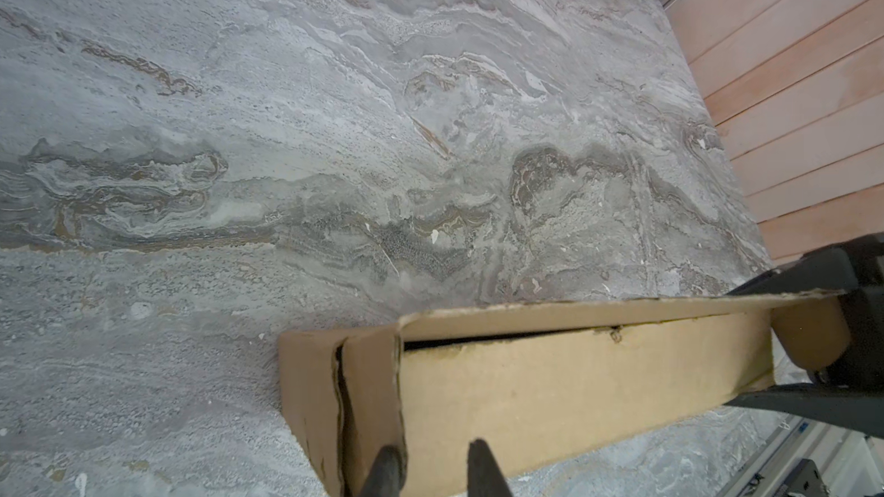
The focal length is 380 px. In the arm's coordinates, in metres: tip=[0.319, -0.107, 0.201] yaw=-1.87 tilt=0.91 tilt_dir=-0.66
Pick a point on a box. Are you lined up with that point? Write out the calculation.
Box: pixel (547, 378)
Where the gripper would land, going straight down: (308, 427)
Error right in the picture: about 0.059 m
Error up in the picture: about 0.021 m
Picture right, in the arm's axes = (cos(yaw), sin(yaw)) = (cos(-1.87), sin(-1.87)) = (-0.295, -0.956)
Picture up, in the arm's axes = (-sin(yaw), cos(yaw)) = (0.956, -0.295)
Move = error right * picture right + error up * picture up = 0.059 * (-0.295, -0.956) + 0.021 * (0.956, -0.295) = (0.003, -0.063) m
Goal = tip + move = (0.319, -0.107) + (0.003, -0.063) = (0.322, -0.170) m
Distance to move = sqrt(0.003^2 + (-0.063)^2) = 0.063 m
Lined up (within 0.02 m)? 0.063 >= 0.02, so no
